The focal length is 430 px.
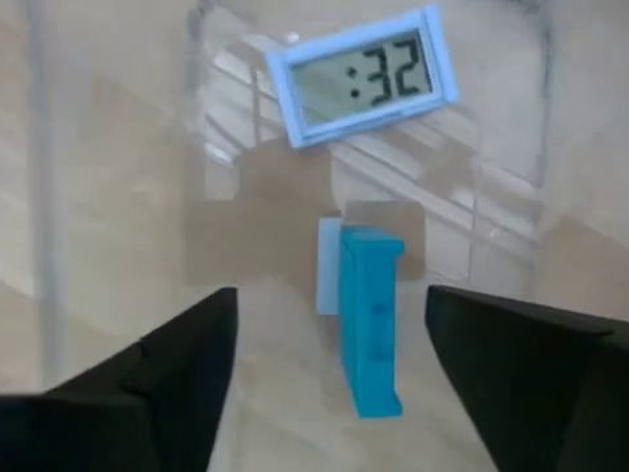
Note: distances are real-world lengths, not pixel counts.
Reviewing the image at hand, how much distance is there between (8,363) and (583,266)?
0.254 meters

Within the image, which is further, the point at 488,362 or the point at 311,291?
the point at 311,291

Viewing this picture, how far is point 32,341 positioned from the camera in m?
0.177

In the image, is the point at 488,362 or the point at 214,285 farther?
the point at 214,285

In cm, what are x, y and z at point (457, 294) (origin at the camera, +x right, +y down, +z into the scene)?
(3.0, 1.2, 9.2)

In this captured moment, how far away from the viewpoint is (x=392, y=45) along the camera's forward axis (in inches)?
6.07

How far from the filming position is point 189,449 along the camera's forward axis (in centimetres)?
7.2

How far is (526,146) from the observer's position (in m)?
0.179

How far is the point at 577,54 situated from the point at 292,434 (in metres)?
0.201

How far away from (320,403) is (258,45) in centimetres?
15.3

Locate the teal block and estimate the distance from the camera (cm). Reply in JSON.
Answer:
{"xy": [368, 319], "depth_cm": 14.3}

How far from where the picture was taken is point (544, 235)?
0.609 feet

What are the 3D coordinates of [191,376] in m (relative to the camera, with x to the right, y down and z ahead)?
(-0.021, 0.025, 0.073)

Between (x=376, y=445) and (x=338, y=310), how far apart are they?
0.224 feet

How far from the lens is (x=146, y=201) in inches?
6.80

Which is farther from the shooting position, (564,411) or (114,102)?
(114,102)

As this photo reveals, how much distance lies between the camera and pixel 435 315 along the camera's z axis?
0.101 meters

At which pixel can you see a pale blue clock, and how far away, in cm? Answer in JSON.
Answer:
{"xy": [367, 75], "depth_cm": 15.5}

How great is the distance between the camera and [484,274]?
0.186 m
